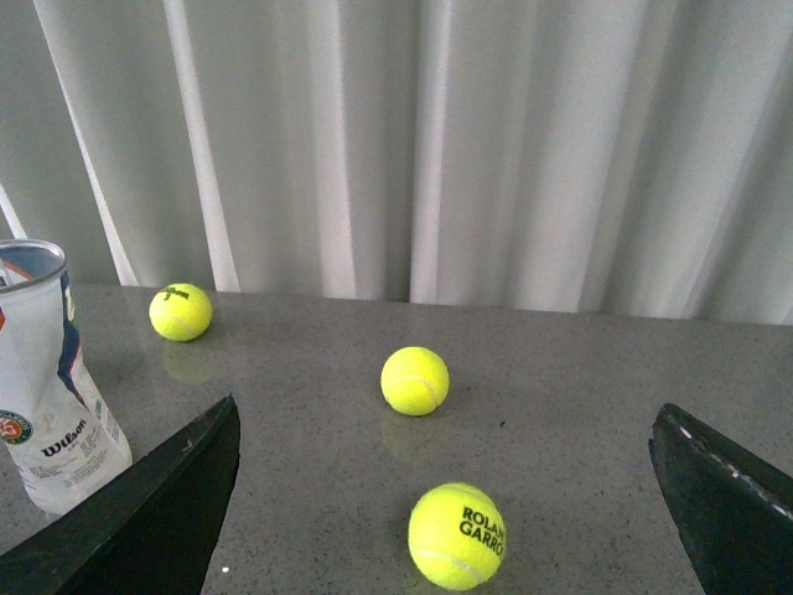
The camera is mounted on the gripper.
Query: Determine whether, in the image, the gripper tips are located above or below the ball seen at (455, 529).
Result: above
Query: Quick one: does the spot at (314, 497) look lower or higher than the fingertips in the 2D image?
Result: lower
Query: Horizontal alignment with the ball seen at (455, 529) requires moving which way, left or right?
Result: right
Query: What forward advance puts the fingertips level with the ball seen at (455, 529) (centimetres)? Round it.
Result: 13
